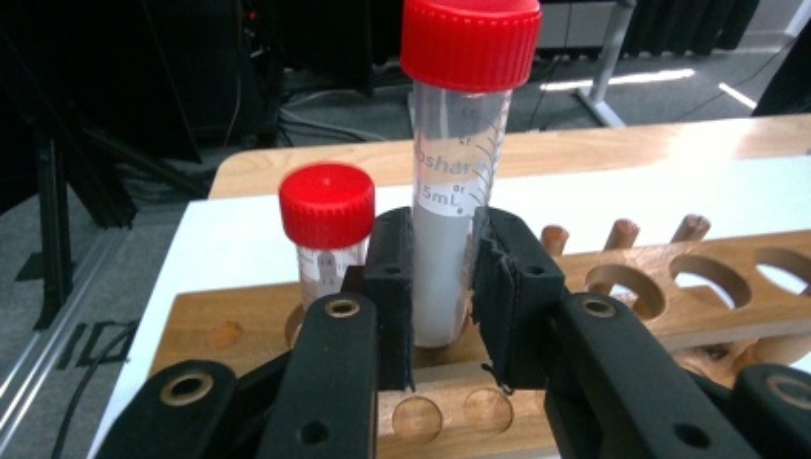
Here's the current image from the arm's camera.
The estimated width of the seated tube at (328, 230) is 1.7 centimetres.
Tip to tip, the seated tube at (328, 230) measures about 2.3 centimetres.
The vector from the red-capped centrifuge tube at (456, 182) to the seated tube at (328, 230) has a length of 2.6 centimetres.
